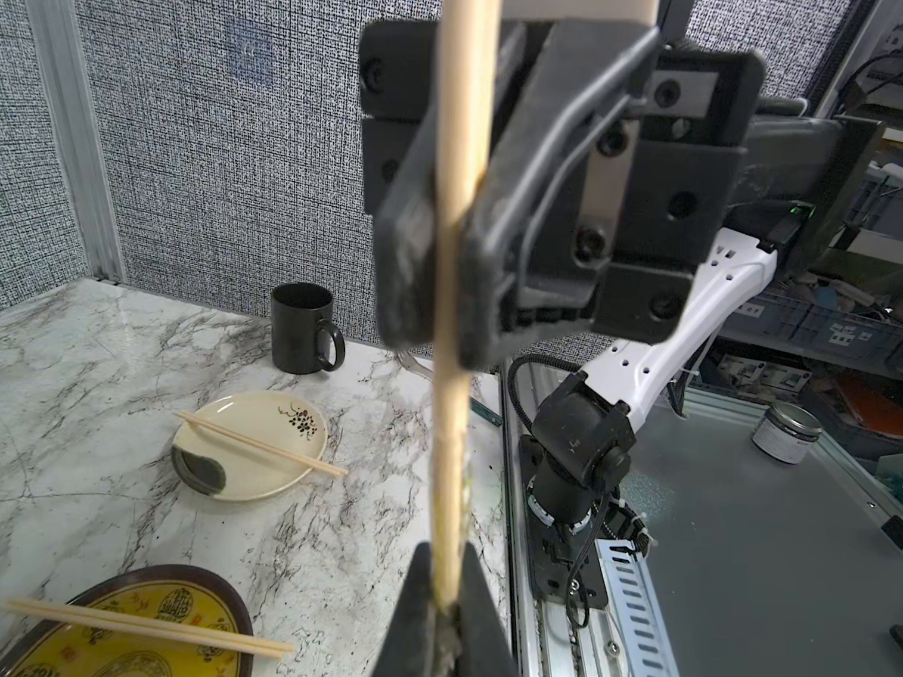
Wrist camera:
Q1. How far is the cream plate seen at (253, 460) from where the fingertips are?
(a) 78 mm
(b) 220 mm
(c) 131 mm
(d) 369 mm
A1. d

Q2. Tell me whether the yellow plate seen at (129, 640) is above or below the gripper axis in the wrist view, and how far.
(a) 208 mm down
(b) 208 mm up
A2. a

Q3. depth of the yellow plate seen at (129, 640)
(a) 719 mm
(b) 442 mm
(c) 271 mm
(d) 1169 mm
A3. c

Q4. What's the left-right separation from the fingertips to the yellow plate seen at (129, 640)?
(a) 209 mm to the right
(b) 209 mm to the left
A4. b

